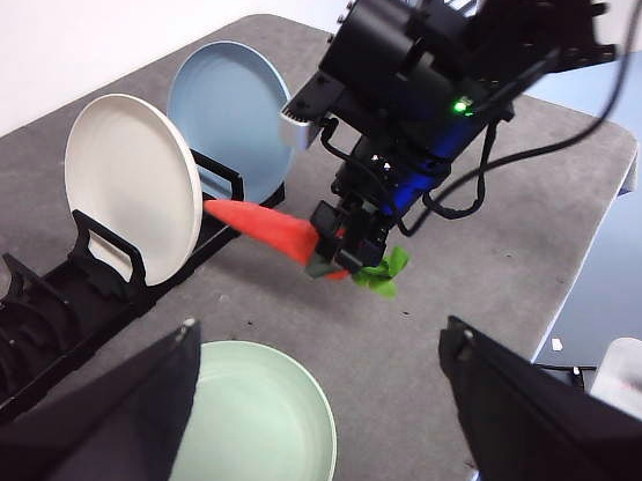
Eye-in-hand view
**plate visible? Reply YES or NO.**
YES

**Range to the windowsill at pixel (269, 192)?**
This image doesn't seem to have a windowsill in it.

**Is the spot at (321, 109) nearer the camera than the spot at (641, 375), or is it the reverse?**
the spot at (321, 109)

